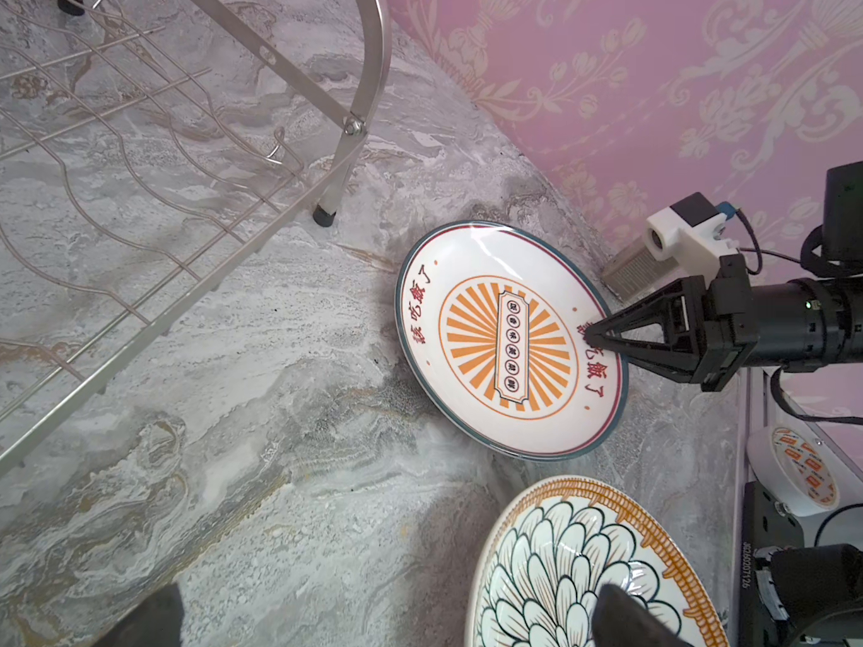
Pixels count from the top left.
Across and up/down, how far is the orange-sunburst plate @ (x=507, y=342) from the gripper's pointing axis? The gripper should go 10.5 centimeters right and 5.7 centimeters down.
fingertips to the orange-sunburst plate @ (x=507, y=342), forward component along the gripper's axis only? 26.7 centimeters in the pointing direction.
